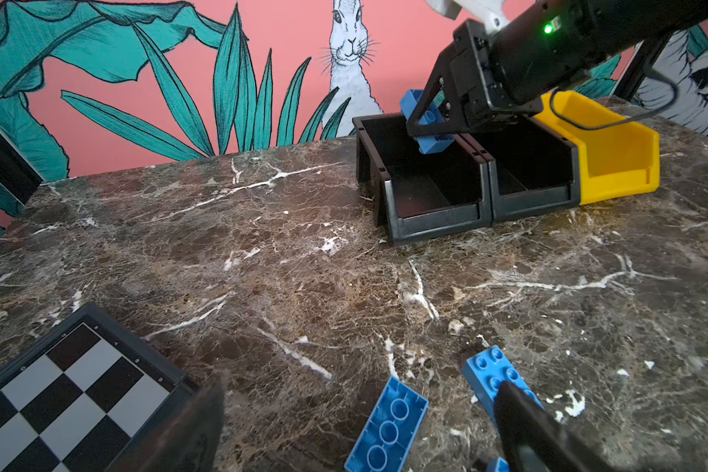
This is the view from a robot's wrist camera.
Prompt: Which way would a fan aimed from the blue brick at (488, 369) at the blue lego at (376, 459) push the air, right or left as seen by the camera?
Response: Left

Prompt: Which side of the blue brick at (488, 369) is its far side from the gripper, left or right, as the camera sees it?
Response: Right

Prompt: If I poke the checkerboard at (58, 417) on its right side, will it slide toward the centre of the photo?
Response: No

